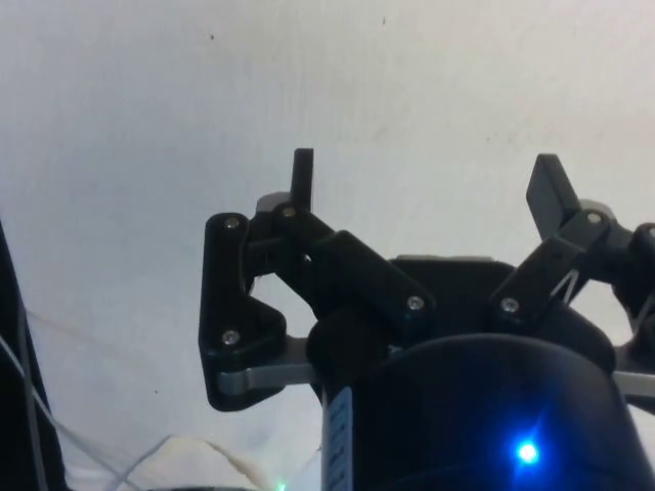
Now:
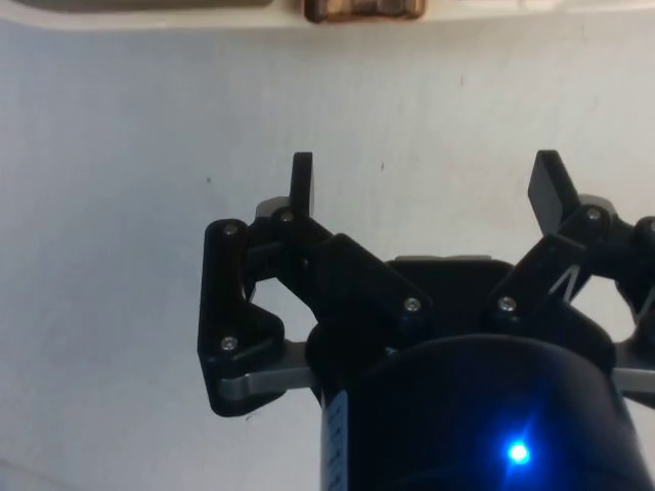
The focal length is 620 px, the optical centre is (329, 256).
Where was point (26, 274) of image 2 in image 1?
[43, 138]
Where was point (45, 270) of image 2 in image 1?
[61, 133]
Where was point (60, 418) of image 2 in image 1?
[87, 278]
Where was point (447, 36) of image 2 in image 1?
out of view
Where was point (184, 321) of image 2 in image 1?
[196, 185]
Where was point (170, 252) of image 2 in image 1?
[178, 114]
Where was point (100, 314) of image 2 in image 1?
[116, 177]
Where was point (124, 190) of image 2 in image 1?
[130, 51]
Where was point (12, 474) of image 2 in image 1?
[46, 331]
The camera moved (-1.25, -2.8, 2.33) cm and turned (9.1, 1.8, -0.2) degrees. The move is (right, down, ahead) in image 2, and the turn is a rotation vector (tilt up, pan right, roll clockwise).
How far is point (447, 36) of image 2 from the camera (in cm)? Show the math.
In image 1: out of view, so can't triangulate
Depth by eye ≈ 37.4 cm
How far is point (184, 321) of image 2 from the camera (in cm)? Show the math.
In image 1: (196, 185)
Lens distortion: small
Corrected for the turn = (196, 185) rotated by (-9.1, -1.8, 0.2) degrees = (176, 283)
Parallax in y = 283 - 321 = -38 px
Pixels from centre = 283 - 256 = 27 px
Depth = (focal length × move down - pixels from centre × move ahead) / parallax = (620 × (-2.8) - 27 × 2.33) / (-38) = (-1736 - 62.91) / (-38) = -1798.91 / (-38) = 47.3 cm
